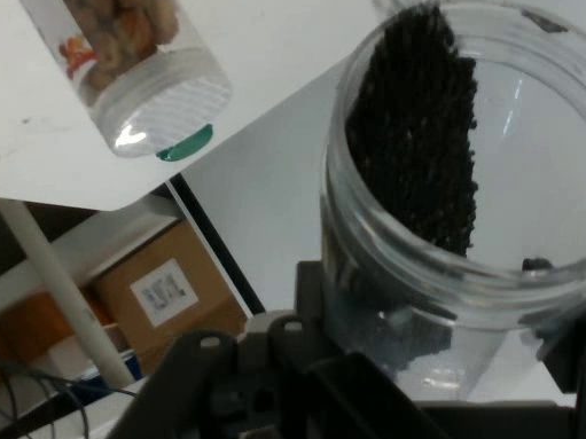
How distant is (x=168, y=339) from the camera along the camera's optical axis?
131.1 centimetres

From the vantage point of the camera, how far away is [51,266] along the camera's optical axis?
1157 mm

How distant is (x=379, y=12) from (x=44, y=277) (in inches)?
28.98

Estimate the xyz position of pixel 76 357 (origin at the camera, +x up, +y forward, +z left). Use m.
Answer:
(-0.234, 1.209, 0.368)

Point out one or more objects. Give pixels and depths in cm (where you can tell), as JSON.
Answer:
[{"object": "white-lidded jar", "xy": [112, 38], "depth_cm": 30.9}, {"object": "clear jar", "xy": [485, 163]}, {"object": "black grains", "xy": [419, 123]}]

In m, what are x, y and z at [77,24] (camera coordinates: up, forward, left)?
(0.086, 0.310, 0.095)

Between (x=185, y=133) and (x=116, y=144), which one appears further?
(x=185, y=133)

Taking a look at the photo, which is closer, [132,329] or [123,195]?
[123,195]

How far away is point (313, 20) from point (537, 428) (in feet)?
1.855

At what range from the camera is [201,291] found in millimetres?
1311

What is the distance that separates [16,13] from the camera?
39.7cm

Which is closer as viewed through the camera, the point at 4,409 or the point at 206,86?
the point at 206,86

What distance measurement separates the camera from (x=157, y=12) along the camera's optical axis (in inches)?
12.53

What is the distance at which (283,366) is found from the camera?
0.446ft

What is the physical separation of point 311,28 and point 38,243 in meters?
0.721

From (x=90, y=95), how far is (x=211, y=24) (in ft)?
0.791

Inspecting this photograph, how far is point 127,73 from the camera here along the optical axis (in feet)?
1.000

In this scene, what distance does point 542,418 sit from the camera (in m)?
0.112
